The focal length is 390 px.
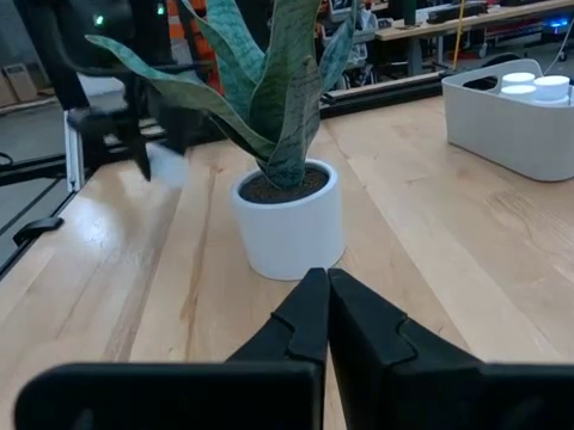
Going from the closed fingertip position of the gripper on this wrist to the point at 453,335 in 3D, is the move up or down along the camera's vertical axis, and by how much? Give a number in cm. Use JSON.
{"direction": "down", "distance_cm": 6.2}

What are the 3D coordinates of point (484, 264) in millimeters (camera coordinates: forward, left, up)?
(313, -161, -41)

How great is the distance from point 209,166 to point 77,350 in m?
0.37

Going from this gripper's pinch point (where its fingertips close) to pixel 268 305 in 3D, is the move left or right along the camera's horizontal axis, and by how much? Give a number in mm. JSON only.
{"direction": "left", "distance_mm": 25}

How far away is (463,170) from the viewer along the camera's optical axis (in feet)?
1.51

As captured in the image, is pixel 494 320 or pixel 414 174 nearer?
pixel 494 320

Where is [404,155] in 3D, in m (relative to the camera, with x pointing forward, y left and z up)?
(0.529, -0.161, 0.081)

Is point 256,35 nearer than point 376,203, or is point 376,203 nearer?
point 376,203

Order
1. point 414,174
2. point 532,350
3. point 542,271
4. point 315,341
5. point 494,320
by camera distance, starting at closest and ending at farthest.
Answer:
point 315,341 → point 532,350 → point 494,320 → point 542,271 → point 414,174

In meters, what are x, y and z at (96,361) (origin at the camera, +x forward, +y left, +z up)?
(0.293, 0.147, -0.113)

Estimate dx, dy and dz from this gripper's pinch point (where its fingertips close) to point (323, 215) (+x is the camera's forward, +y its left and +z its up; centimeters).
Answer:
(20.6, -2.0, 1.9)

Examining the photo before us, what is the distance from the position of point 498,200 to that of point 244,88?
280 mm

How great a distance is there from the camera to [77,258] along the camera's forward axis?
437 millimetres

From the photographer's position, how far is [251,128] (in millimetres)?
284

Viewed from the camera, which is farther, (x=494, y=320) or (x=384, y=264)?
(x=384, y=264)

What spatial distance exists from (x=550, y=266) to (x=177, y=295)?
31.0cm

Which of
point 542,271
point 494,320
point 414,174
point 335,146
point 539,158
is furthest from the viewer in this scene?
point 335,146

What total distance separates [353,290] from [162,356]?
0.801 feet

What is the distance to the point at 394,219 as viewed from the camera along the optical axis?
39.5 centimetres

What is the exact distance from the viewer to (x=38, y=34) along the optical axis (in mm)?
609

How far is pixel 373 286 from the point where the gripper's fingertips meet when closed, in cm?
21.8

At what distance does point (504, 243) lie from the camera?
333 millimetres

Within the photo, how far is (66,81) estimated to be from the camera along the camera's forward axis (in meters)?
0.65

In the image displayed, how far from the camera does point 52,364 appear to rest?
29.8 cm

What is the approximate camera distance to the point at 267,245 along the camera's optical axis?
325 millimetres

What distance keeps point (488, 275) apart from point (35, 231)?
540 mm

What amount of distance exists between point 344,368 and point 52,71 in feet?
2.43
